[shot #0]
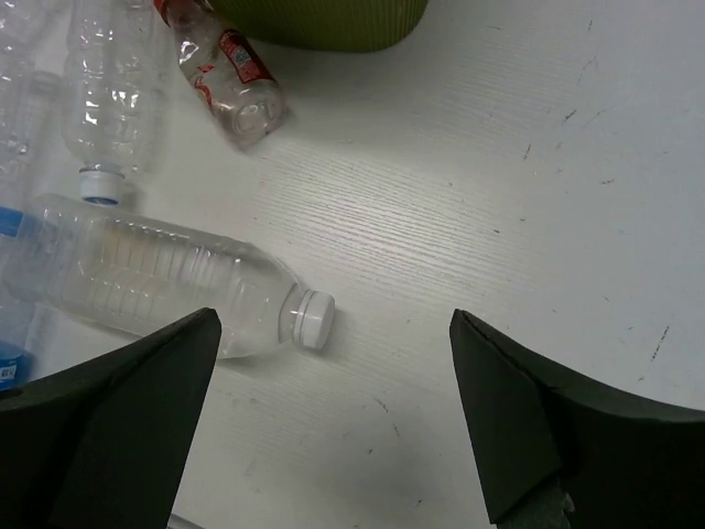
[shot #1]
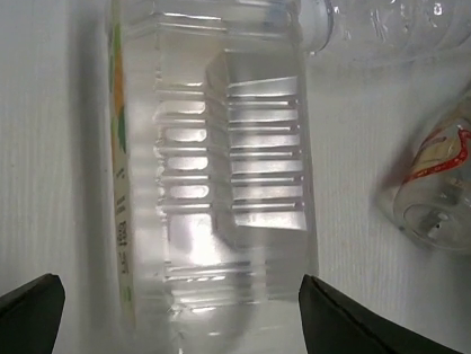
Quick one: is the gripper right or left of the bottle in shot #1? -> left
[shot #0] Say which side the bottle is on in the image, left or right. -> left
